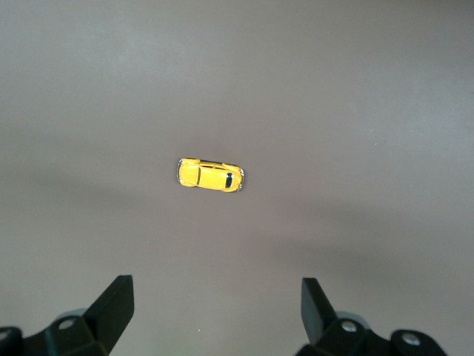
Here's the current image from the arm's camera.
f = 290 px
### please estimate depth for the yellow beetle car at 224,177
(Unit: centimetres)
It's about 46.6 centimetres away.

